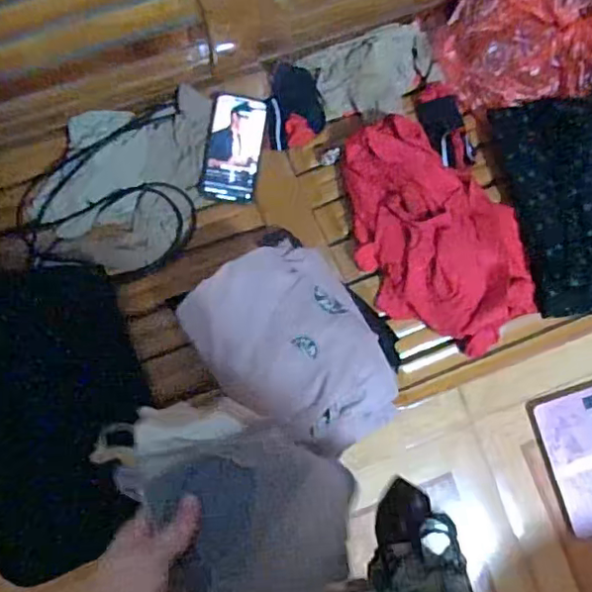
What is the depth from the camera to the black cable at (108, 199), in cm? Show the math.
Edges: (21, 209), (194, 209)
Physical size across the view ≈ 23.7 cm
Size in pixels = 194 − 21 = 173 px
Focal length ≈ 590 px
Depth = focal length × physical size ÷ size in pixels = 590 × 23.7 ÷ 173 = 80.8 cm
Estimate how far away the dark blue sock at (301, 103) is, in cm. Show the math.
Edges: (287, 62), (287, 149)
Physical size across the view ≈ 12.7 cm
Size in pixels = 149 − 62 = 87 px
Depth = focal length × physical size ÷ size in pixels = 590 × 12.7 ÷ 87 = 86.1 cm
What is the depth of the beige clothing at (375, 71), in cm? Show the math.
Edges: (320, 96), (430, 54)
Physical size across the view ≈ 17.3 cm
Size in pixels = √((430 − 320)² + (96 − 54)²) = 118 px
Depth = focal length × physical size ÷ size in pixels = 590 × 17.3 ÷ 118 = 86.5 cm
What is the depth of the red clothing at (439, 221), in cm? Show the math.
Edges: (345, 140), (533, 312)
Physical size across the view ≈ 33.9 cm
Size in pixels = √((533 − 345)² + (312 − 140)²) = 255 px
Depth = focal length × physical size ÷ size in pixels = 590 × 33.9 ÷ 255 = 78.4 cm
